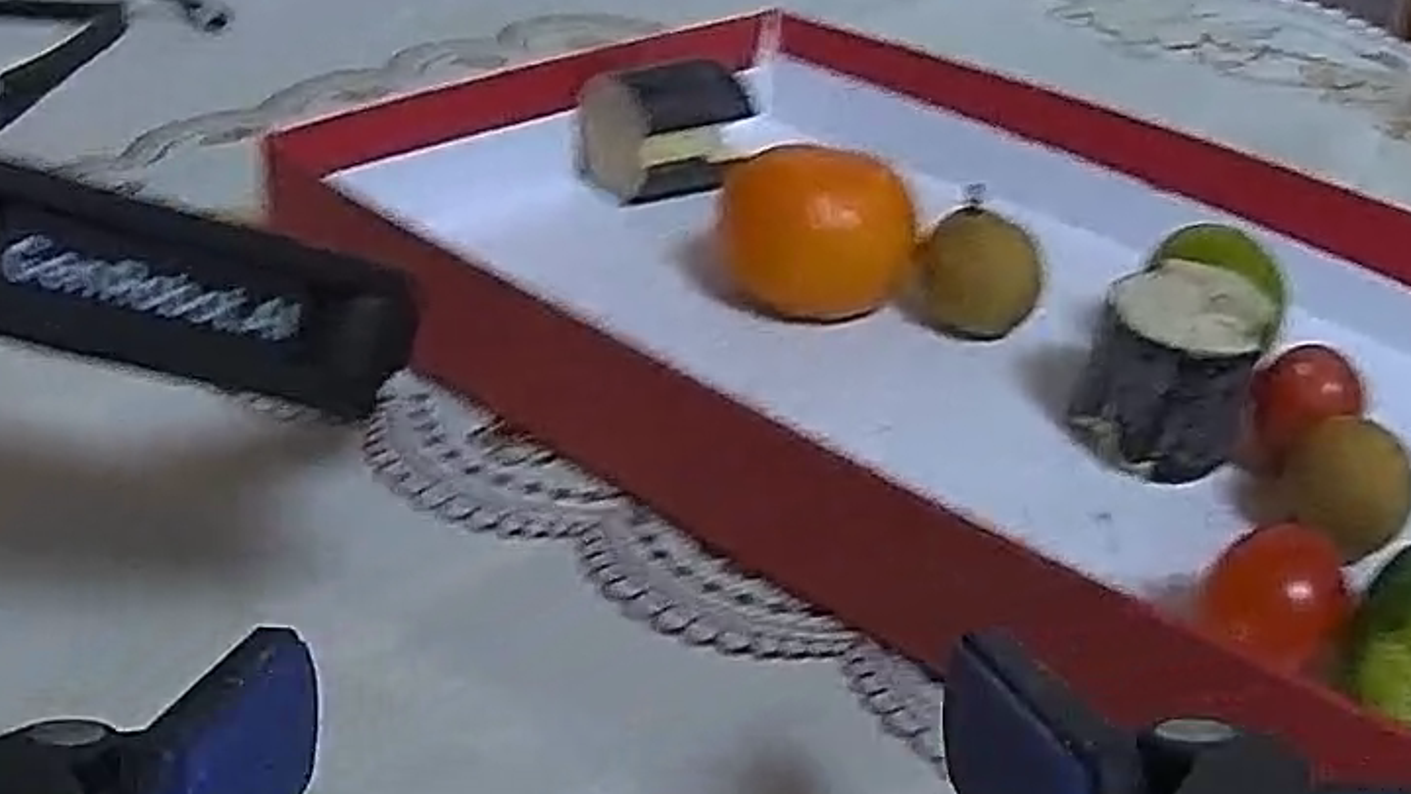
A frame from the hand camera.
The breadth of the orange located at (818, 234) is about 4 centimeters.
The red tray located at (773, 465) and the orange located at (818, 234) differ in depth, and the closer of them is the red tray.
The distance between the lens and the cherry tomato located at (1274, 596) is 21 centimeters.
